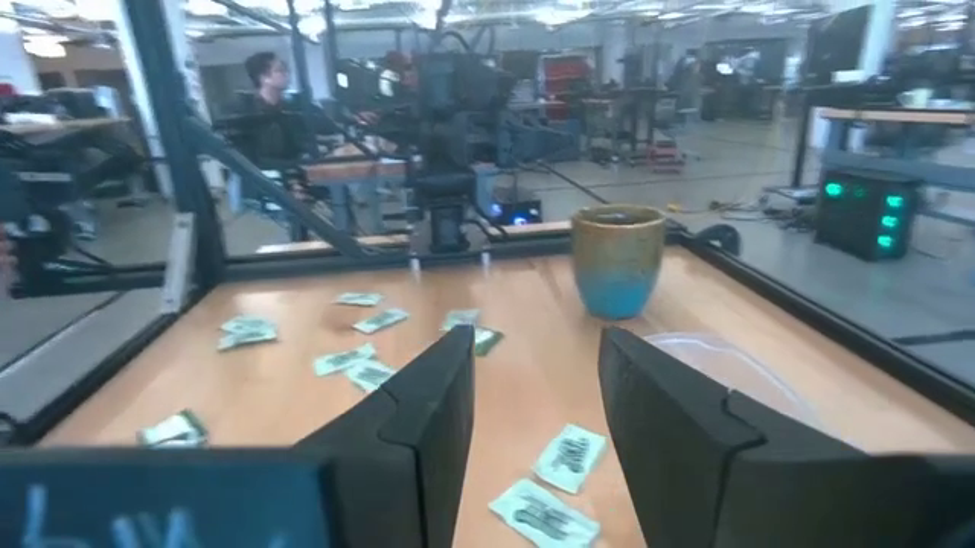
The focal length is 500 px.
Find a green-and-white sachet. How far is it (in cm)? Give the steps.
Position in the image: (567, 461)
Edge pixels: (550, 443), (591, 470)
Size in pixels = sqrt((591 - 550)^2 + (470 - 443)^2) = 49 px
Physical size ≈ 3.4 cm
Distance from the camera = focal length * physical size / size in pixels = 500 * 3.4 / 49 = 34.7 cm
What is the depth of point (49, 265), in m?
0.721
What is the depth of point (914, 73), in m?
3.397
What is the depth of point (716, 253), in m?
0.700
